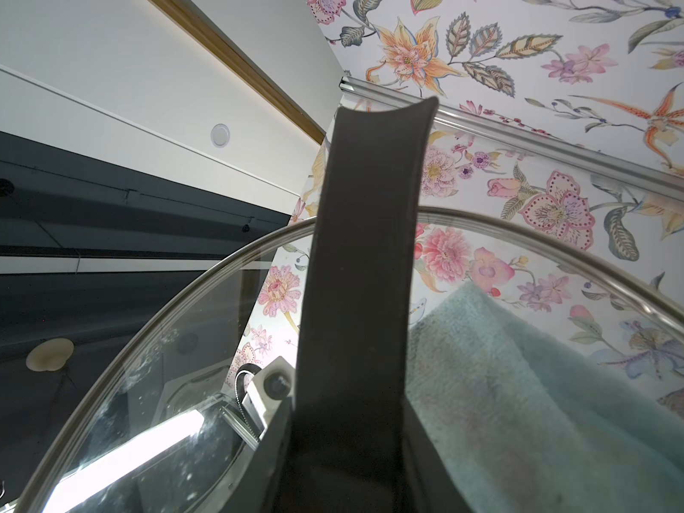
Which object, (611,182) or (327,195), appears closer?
(327,195)

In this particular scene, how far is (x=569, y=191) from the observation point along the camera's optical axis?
0.62m

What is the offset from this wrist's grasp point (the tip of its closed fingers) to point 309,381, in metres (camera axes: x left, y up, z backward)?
(0.009, 0.017, 0.020)

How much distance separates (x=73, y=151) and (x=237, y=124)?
865mm

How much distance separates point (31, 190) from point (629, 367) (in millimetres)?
2928

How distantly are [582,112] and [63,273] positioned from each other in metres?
2.06

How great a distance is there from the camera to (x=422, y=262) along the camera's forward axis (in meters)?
0.76

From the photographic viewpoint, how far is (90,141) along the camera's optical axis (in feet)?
4.34

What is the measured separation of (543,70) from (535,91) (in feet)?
0.19

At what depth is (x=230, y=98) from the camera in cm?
174.2

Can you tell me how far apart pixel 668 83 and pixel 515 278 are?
1.286ft

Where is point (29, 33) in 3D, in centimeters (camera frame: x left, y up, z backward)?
(115.9, 77.0, -102.5)

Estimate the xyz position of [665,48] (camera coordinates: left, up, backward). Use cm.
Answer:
(-39.6, 23.7, -34.3)

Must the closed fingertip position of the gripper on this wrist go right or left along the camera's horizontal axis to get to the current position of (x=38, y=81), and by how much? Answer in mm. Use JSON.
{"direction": "left", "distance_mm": 1197}

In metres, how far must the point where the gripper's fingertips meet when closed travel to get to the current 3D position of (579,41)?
0.54

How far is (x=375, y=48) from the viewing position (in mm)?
635

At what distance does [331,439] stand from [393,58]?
0.74m

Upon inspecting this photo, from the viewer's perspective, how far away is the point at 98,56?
119.6cm

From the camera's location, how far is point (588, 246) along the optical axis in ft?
2.01

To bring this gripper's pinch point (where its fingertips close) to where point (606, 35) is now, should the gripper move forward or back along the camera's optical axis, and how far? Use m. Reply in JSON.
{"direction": "forward", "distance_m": 0.263}

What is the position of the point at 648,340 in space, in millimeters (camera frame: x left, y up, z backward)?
(-610, -154, -578)

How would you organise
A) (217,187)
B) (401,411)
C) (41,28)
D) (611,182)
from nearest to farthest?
1. (401,411)
2. (611,182)
3. (41,28)
4. (217,187)

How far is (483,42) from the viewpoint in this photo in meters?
0.47

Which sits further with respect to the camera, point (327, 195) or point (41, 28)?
point (41, 28)

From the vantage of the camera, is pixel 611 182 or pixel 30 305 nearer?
pixel 611 182

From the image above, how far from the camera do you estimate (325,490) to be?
0.07 m

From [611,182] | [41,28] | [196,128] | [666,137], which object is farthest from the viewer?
[196,128]
